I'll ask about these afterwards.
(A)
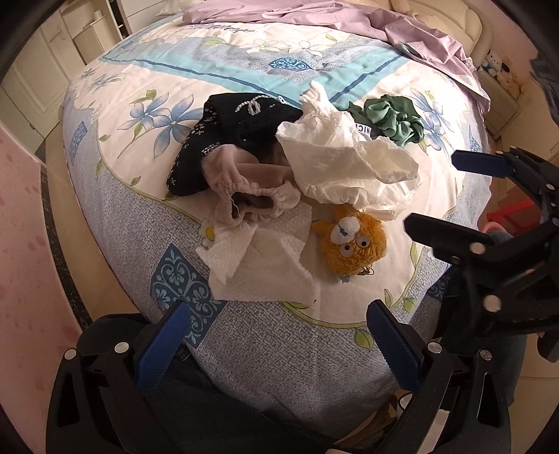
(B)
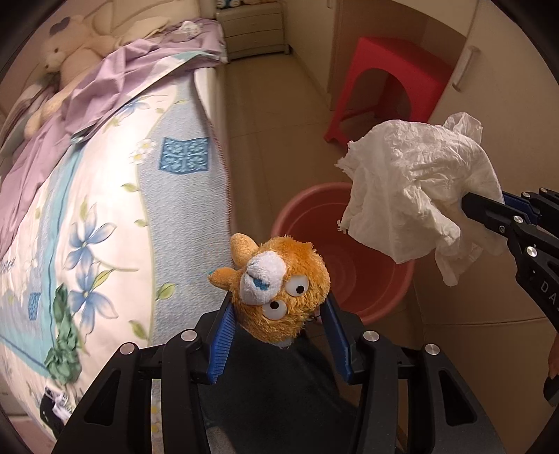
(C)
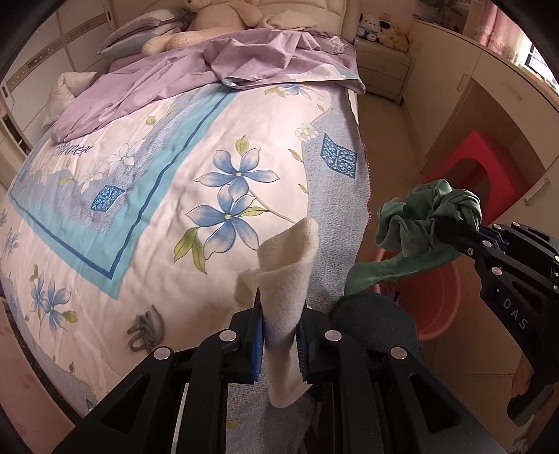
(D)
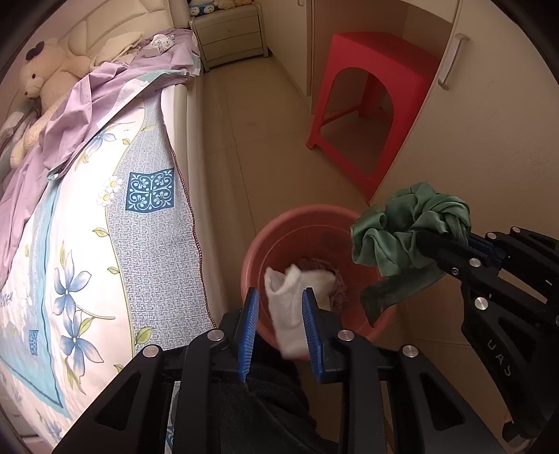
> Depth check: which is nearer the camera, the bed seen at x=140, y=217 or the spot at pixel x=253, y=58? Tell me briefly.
Closer: the bed seen at x=140, y=217
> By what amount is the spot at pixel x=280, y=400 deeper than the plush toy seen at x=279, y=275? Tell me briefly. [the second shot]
Roughly 53 millimeters farther from the camera.
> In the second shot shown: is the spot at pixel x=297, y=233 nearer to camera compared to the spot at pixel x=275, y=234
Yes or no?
no
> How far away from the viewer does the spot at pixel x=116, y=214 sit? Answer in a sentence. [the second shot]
It's 265 millimeters away.
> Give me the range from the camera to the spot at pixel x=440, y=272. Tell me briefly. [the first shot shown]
Looks like 224 millimeters.
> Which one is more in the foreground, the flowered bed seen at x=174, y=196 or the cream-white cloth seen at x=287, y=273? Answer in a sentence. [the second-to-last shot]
I'd say the cream-white cloth.
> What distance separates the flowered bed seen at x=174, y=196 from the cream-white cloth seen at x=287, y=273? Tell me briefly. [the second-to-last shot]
314 millimeters
